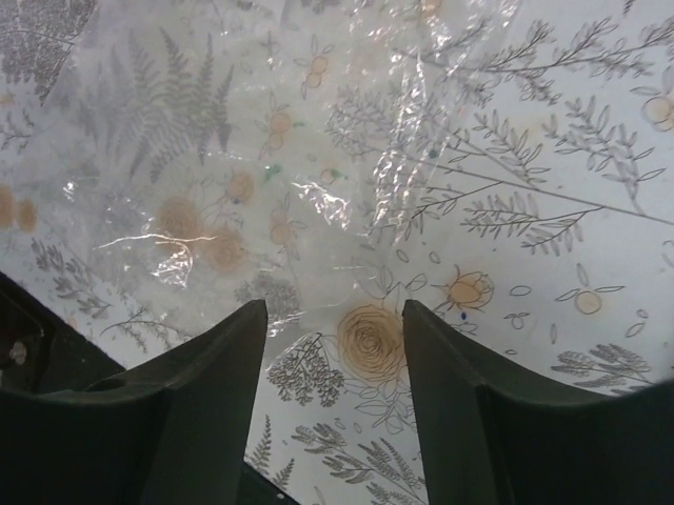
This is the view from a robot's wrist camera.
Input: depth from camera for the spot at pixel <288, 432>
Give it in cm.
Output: 23.6
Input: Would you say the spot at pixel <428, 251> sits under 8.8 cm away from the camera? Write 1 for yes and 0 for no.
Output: 0
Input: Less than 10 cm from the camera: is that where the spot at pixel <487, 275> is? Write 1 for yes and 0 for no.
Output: 0
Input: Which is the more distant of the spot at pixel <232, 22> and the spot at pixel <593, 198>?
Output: spot at pixel <232, 22>
